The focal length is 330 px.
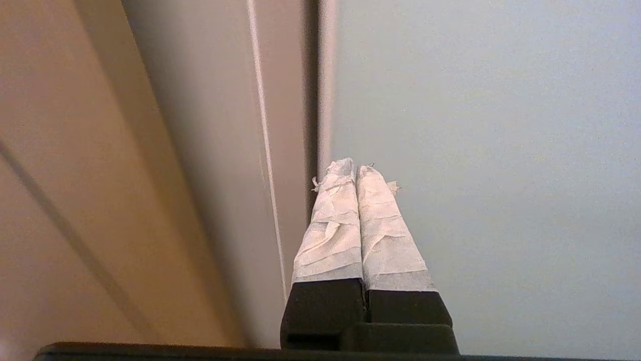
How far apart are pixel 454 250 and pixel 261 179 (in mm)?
307

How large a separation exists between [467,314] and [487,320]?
40 mm

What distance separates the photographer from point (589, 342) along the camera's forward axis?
22.21 inches

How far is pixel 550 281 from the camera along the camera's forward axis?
49.4 centimetres

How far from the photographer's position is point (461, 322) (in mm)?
587

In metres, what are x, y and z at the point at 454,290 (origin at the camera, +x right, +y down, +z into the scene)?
(0.224, 0.177, 0.541)

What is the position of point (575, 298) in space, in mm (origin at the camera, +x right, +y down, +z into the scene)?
(398, 178, 505)

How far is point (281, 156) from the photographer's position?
0.42 m

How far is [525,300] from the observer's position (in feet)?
1.73

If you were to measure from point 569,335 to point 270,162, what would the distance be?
1.944 feet

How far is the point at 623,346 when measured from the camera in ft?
1.81

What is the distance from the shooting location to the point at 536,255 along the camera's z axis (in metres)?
0.47

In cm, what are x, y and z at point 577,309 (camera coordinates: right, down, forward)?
(41.1, 19.9, 51.6)

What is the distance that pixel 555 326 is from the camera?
21.73 inches

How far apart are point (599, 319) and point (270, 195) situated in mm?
562

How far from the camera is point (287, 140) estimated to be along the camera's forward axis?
407 millimetres

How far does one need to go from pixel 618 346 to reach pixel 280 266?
59.4cm
